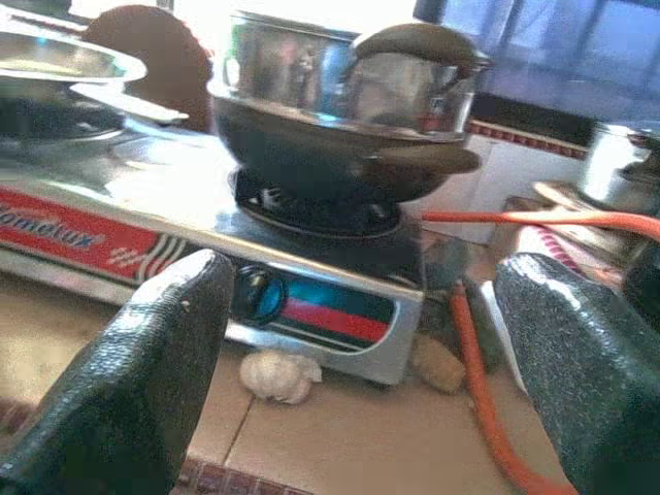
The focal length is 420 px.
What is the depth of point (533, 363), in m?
0.08
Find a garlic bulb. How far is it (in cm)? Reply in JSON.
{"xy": [275, 375], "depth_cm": 31.1}
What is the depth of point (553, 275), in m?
0.08
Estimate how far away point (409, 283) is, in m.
0.34
